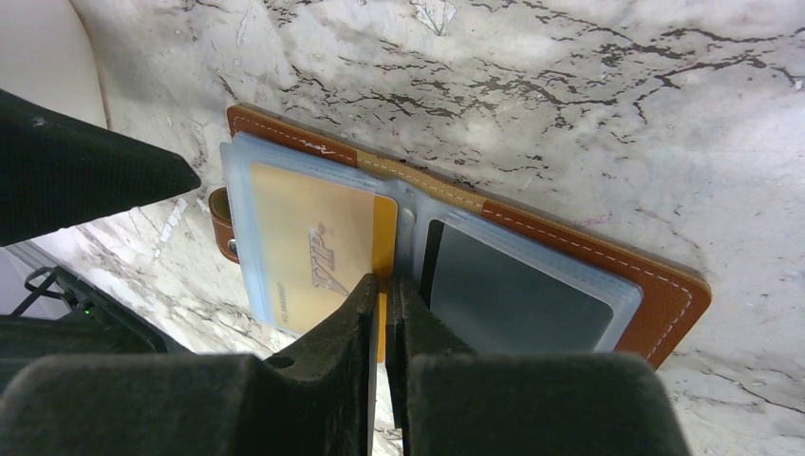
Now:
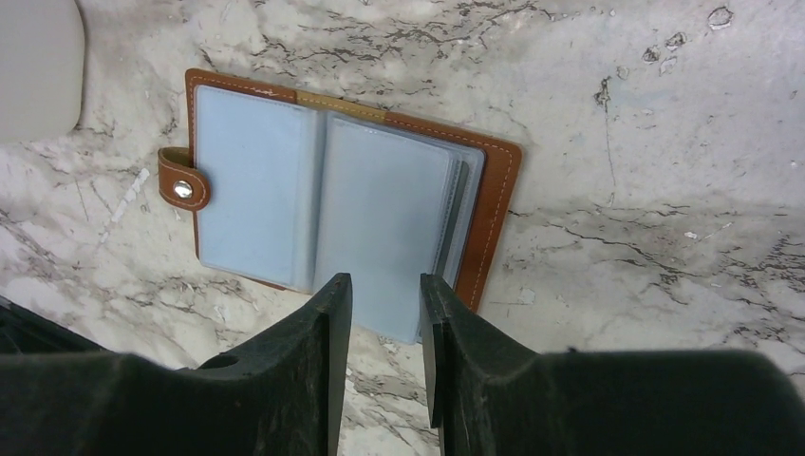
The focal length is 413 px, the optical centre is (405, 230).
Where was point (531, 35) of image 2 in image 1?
[740, 111]
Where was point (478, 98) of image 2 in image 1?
[620, 193]
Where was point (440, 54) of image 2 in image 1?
[561, 122]
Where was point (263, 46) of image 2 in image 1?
[294, 80]
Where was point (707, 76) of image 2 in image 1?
out of view
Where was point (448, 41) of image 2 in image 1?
[576, 103]
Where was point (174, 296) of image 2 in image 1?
[230, 320]
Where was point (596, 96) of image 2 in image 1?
out of view
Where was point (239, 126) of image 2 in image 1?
[272, 193]
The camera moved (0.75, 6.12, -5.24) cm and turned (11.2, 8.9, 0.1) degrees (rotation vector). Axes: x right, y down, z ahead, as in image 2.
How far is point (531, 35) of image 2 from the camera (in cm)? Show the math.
Match in image 1: (740, 111)
Lens distortion: small
With the camera's turn undone = (740, 111) rotated by (-11.2, -8.9, -0.1) degrees = (636, 202)
Parallax in y = 202 - 35 = 167 px
Pixels from centre = 202 - 230 = -28 px
Depth = (focal length * move down - pixels from centre * move ahead) / parallax = (413 * 6.12 - (-28) * (-5.24)) / 167 = (2527.56 - 146.72) / 167 = 2380.84 / 167 = 14.3 cm
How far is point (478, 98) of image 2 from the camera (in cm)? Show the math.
Match in image 1: (620, 193)
Lens distortion: small
With the camera's turn undone = (620, 193) rotated by (-11.2, -8.9, -0.1) degrees = (544, 274)
Parallax in y = 274 - 98 = 176 px
Pixels from centre = 274 - 230 = 44 px
Depth = (focal length * move down - pixels from centre * move ahead) / parallax = (413 * 6.12 - 44 * (-5.24)) / 176 = (2527.56 - (-230.56)) / 176 = 2758.12 / 176 = 15.7 cm
